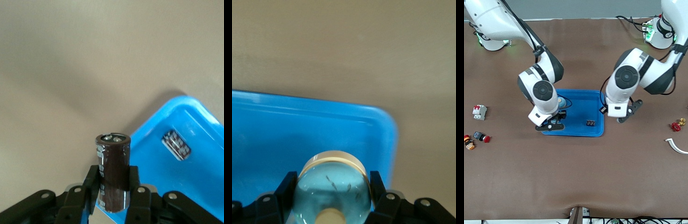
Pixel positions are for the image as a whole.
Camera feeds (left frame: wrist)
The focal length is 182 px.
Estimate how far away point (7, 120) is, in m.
0.349
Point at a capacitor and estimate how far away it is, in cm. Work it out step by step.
Position in the image: (113, 175)
Edge pixels: (112, 133), (112, 212)
Span in the image = 212 - 133 = 79 px
True span ≈ 6.6 cm
Depth = focal length · true span / span in the image = 182 · 6.6 / 79 = 15.2 cm
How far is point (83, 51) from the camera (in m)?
0.302
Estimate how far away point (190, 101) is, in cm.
27.2
